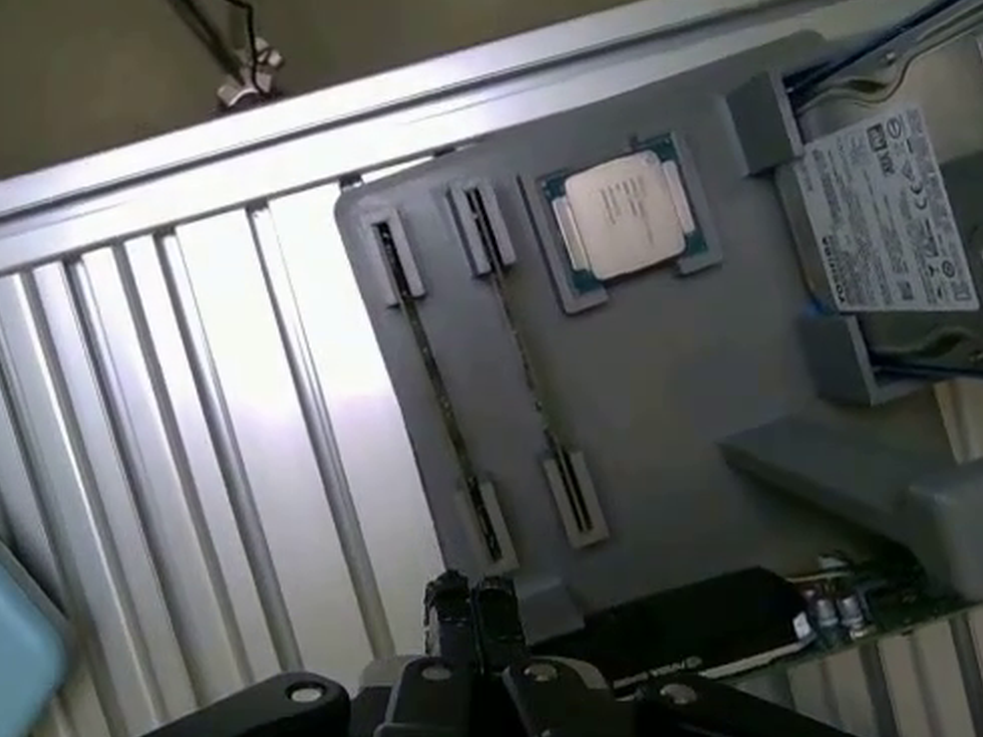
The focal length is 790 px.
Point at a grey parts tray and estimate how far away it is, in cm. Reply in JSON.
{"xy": [675, 358], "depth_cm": 31.3}
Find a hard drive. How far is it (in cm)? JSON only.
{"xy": [915, 191], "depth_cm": 22.6}
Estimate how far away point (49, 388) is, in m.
0.324
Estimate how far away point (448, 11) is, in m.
1.146
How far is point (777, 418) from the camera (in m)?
0.315
